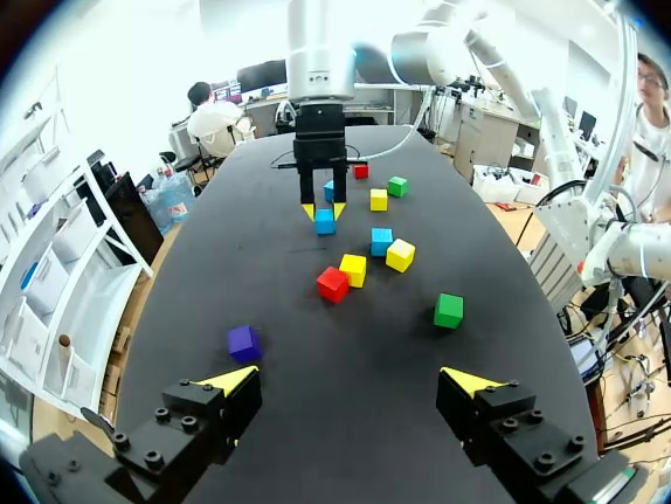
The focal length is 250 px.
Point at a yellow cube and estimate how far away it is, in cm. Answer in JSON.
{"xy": [400, 255], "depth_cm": 32.9}
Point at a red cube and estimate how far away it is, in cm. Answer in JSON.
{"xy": [332, 282], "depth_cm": 30.5}
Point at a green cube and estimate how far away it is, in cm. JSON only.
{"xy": [449, 308], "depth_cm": 27.3}
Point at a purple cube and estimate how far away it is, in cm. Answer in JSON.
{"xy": [244, 349], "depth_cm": 25.0}
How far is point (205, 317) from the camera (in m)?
0.310
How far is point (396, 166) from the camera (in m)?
0.568
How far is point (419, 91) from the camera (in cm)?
214.1
